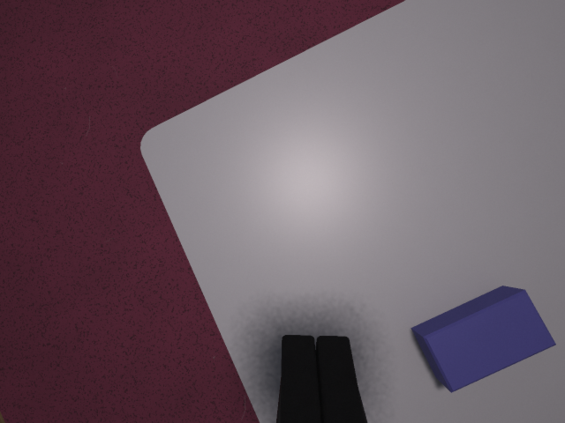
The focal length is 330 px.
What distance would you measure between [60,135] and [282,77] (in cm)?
15.0

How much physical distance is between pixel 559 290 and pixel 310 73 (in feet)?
0.622

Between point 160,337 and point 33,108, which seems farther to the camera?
point 33,108

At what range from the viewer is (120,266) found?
0.202m

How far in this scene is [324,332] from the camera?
7.40 inches

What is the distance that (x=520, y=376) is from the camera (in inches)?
6.99

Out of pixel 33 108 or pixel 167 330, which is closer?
pixel 167 330

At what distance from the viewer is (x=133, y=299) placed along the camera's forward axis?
19.9 centimetres

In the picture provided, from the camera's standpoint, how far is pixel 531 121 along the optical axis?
0.634 ft

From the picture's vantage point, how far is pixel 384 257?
0.190m

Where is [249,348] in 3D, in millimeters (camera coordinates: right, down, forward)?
(-19, 79, 190)

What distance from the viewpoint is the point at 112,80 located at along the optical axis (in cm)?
21.7

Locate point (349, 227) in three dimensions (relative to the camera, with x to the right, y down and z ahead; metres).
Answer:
(0.039, 0.010, 0.194)

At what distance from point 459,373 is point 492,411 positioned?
0.138 feet

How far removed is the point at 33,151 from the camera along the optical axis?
216 mm

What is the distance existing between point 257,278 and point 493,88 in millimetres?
182

